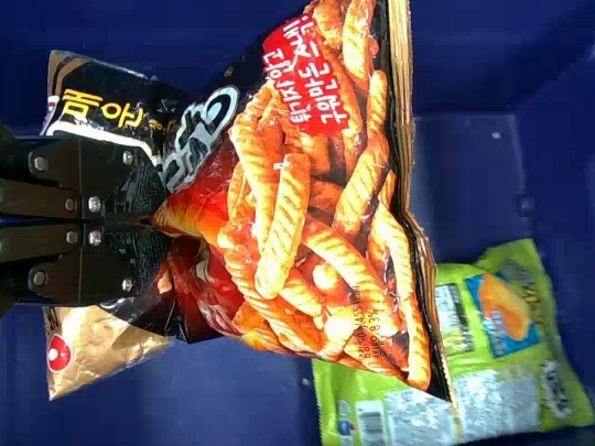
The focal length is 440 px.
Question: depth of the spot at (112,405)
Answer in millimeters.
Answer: Roughly 260 mm.

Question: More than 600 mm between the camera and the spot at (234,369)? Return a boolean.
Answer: false

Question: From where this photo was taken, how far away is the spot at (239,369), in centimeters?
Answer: Close to 26.8 cm.

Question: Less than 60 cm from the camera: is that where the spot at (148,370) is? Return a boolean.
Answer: true

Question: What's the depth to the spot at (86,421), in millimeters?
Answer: I'd estimate 258 mm.

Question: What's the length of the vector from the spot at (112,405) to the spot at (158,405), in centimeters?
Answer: Around 2.6 cm, point to point.

